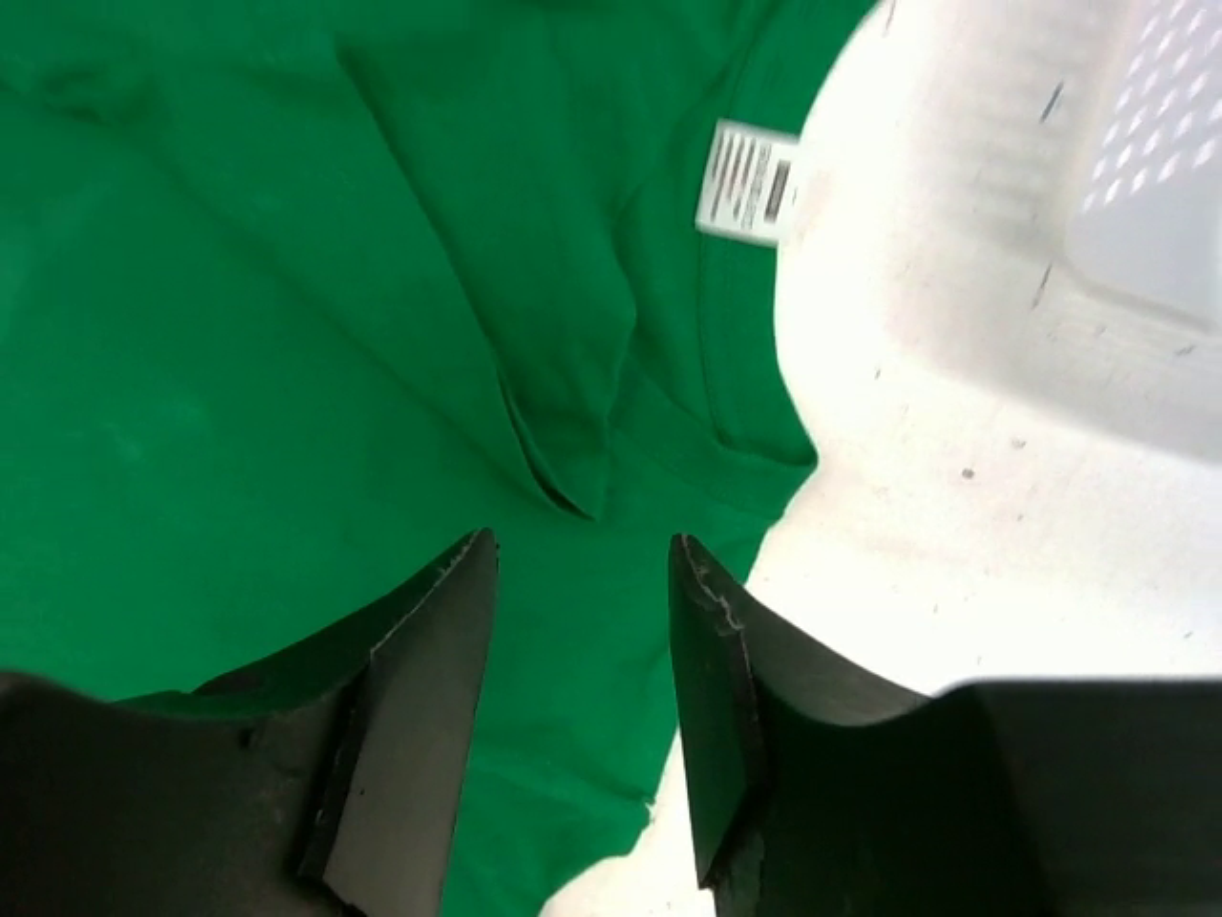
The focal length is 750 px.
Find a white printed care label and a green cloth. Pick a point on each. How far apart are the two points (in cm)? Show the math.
White printed care label: at (749, 195), depth ≈ 22.8 cm
Green cloth: at (363, 287), depth ≈ 23.1 cm
Gap in the image plane ≈ 12.2 cm
Depth gap = 23.1 − 22.8 = 0.3 cm
Distance = √(gap in the image plane² + depth gap²) = √(12.2² + 0.3²) = 12.2 cm
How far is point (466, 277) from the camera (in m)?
0.234
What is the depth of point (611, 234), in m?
0.236
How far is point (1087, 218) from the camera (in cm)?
23.2
